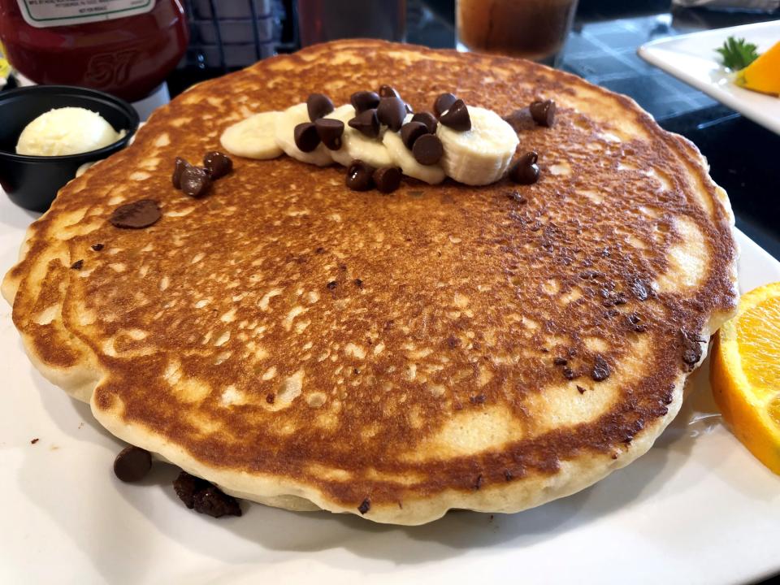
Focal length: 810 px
> Is the chocolate chip located at x=204, y=496 the larger one, or is the butter pat? Answer in JSON.
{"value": "butter pat"}
> Set the gripper width for the banana slice located at x=478, y=149: how wide is it, in cm? Answer in JSON.
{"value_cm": 2.9}
> Where along the depth axis is the chocolate chip located at x=204, y=496, counting from the camera, in cm? Answer in JSON.
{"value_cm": 23.0}
